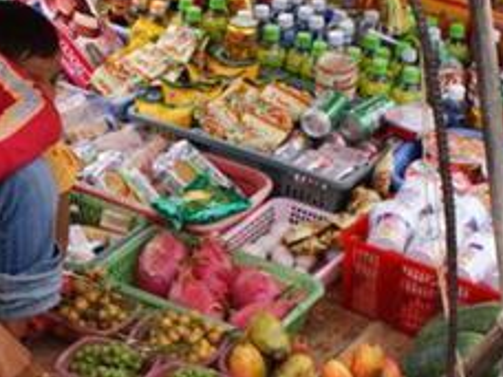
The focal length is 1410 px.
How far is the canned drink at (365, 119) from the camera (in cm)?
450.8
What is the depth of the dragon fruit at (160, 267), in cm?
391.8
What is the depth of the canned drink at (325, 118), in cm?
446.9
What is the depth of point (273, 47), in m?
4.81
